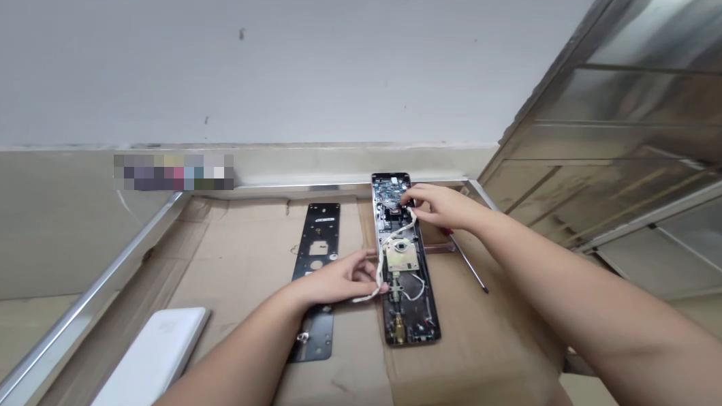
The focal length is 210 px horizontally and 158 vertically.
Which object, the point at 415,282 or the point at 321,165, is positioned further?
the point at 321,165

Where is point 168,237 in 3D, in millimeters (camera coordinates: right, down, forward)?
(-362, 84, 441)

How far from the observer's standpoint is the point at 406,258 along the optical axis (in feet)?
1.160

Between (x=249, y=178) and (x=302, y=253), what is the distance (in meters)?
0.229

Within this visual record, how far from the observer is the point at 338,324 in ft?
1.105

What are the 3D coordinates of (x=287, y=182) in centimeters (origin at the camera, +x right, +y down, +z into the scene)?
(-15.0, -5.6, 45.5)

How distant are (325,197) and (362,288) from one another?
295mm

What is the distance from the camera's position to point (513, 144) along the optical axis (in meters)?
0.441

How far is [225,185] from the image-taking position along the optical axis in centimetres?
45.5

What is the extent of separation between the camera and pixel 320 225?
1.576 feet

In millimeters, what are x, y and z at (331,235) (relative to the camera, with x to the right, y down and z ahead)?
(-62, 90, 464)

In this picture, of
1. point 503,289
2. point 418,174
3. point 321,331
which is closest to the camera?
point 321,331

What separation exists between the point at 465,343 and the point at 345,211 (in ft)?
1.212

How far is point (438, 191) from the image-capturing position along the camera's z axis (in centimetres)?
35.0

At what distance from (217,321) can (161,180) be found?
0.343m

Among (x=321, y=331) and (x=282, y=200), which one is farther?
(x=282, y=200)

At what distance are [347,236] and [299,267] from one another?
117 millimetres

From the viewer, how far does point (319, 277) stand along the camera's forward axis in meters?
0.317

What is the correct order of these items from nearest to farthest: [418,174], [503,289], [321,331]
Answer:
[321,331] → [503,289] → [418,174]

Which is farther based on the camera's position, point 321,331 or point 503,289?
point 503,289

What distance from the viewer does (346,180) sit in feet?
1.530

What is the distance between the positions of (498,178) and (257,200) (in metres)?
0.616

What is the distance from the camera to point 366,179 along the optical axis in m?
0.468
